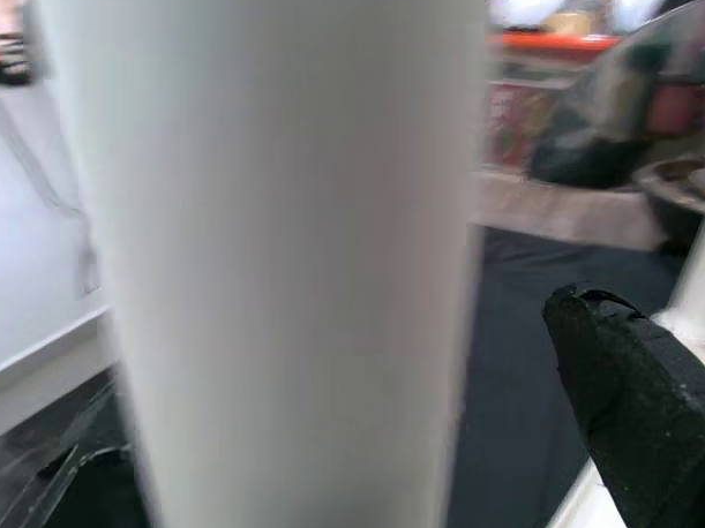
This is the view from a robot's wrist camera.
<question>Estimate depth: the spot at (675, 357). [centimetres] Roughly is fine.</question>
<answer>About 7 cm</answer>
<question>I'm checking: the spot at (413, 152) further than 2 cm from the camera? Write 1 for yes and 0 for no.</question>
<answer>1</answer>
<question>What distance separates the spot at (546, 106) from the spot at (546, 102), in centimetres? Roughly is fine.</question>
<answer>About 1 cm</answer>
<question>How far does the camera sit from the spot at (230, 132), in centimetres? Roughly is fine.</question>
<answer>About 4 cm</answer>
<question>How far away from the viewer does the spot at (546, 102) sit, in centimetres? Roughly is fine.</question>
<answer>About 94 cm</answer>
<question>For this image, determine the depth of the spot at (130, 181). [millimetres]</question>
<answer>About 55 mm</answer>
